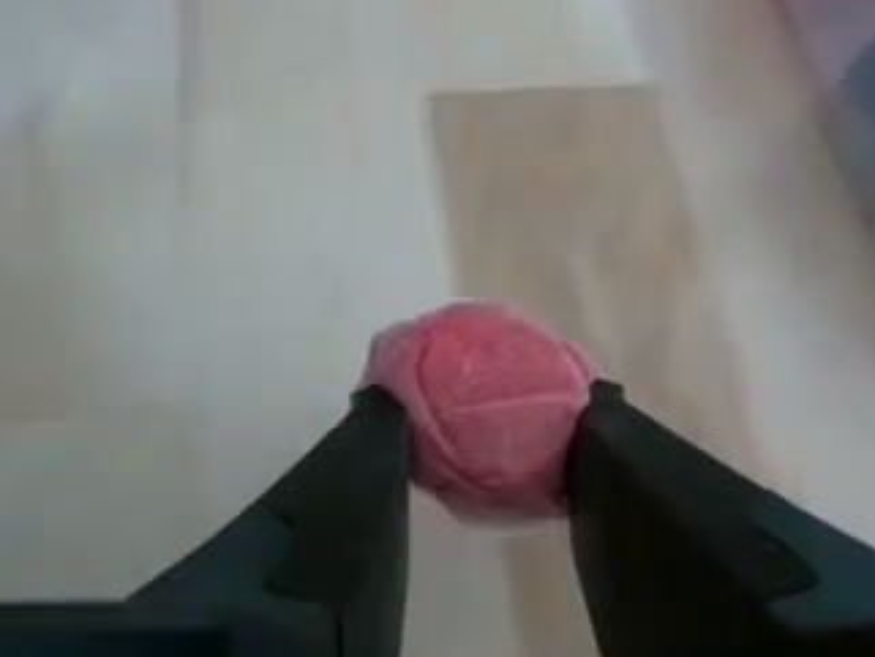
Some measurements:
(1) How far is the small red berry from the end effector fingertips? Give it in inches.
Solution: 0.4 in
